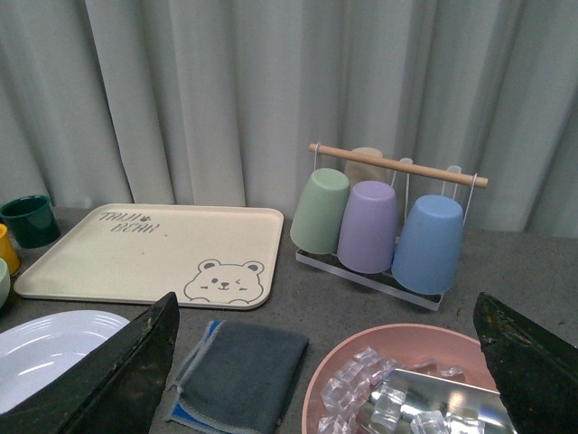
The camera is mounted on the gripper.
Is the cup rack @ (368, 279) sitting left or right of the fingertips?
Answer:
Right.
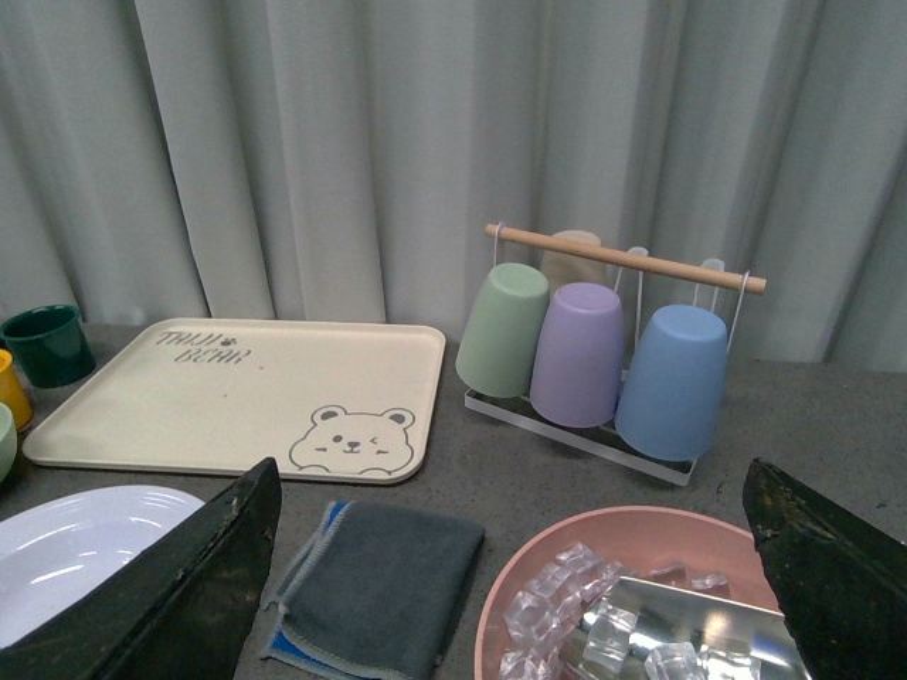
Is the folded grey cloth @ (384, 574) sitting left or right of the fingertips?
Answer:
Left.
